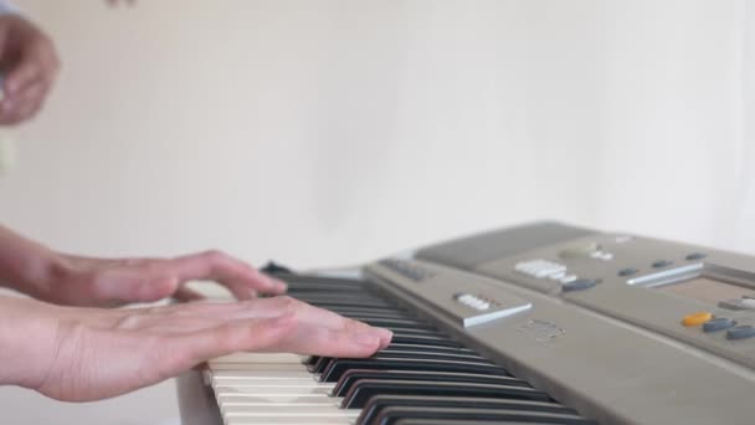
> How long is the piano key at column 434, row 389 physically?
roughly 8.3 cm
